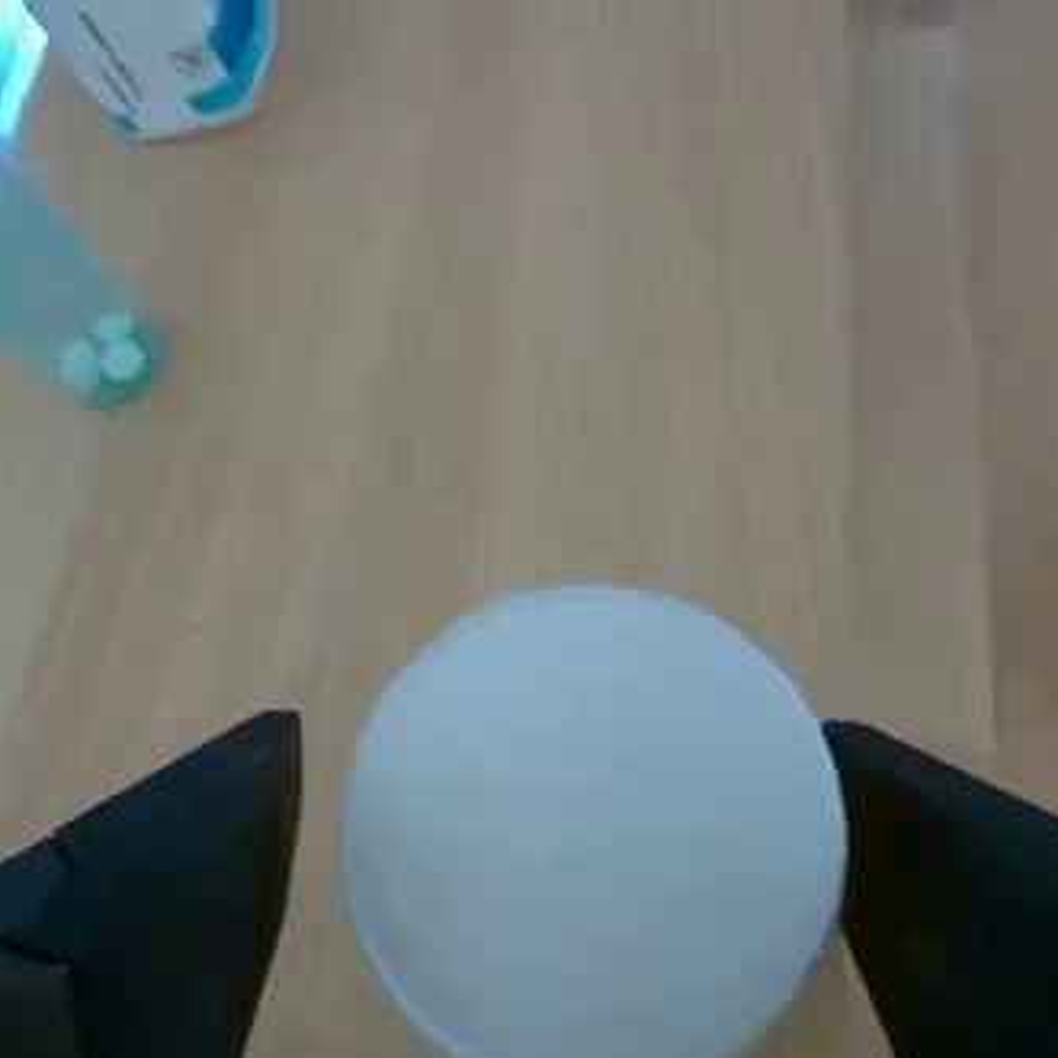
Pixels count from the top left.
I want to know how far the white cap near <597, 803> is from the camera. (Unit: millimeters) 87mm
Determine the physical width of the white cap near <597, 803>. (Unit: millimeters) 41mm
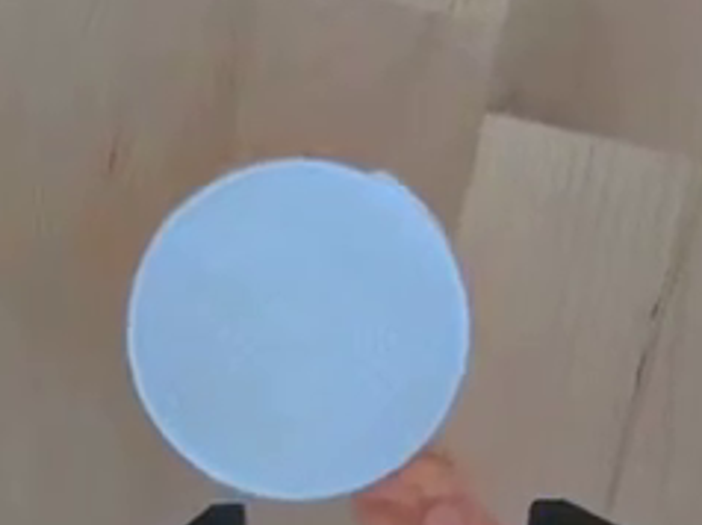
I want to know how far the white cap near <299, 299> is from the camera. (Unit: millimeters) 121mm
